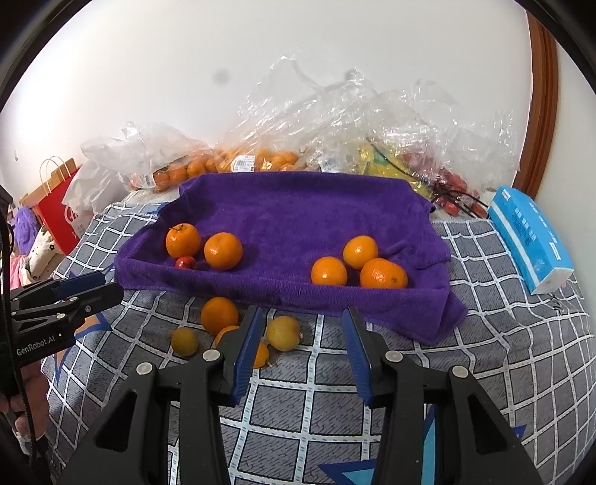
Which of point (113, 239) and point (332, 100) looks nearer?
point (113, 239)

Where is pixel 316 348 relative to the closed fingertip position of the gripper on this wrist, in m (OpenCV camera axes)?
(0.010, 0.039, 0.045)

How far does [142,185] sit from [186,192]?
0.650ft

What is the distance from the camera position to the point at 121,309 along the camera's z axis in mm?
193

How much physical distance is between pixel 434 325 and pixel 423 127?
0.273 meters

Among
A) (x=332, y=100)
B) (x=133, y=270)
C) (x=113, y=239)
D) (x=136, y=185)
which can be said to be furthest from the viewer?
(x=136, y=185)

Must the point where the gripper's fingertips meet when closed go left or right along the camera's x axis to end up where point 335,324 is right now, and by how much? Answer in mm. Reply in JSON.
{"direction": "right", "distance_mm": 26}

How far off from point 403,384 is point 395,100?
334mm

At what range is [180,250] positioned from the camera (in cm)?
22.7

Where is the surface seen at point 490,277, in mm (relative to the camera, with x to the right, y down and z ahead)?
(222, 28, 203)

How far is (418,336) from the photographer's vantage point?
16.5 centimetres

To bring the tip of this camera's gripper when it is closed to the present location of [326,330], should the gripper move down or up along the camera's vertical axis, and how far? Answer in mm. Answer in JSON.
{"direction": "down", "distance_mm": 26}

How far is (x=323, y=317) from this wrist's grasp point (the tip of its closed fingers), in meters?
0.066

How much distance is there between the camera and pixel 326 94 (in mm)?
339

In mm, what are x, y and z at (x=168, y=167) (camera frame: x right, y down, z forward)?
(-262, -169, 373)

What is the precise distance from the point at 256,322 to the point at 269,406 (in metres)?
0.088

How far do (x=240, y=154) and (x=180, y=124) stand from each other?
207mm

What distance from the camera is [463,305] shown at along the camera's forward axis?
7.05 inches

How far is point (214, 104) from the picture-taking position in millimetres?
390

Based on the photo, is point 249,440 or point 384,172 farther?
point 384,172

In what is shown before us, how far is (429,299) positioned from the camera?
0.159m

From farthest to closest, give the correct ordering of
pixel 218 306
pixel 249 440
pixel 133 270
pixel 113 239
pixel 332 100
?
1. pixel 332 100
2. pixel 113 239
3. pixel 133 270
4. pixel 218 306
5. pixel 249 440

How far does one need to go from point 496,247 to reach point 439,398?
27.2cm

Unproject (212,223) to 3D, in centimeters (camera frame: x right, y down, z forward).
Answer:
(-12.3, -4.1, 29.6)

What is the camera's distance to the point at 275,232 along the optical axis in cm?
27.3

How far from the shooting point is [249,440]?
116 millimetres

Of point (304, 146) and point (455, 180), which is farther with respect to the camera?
point (304, 146)
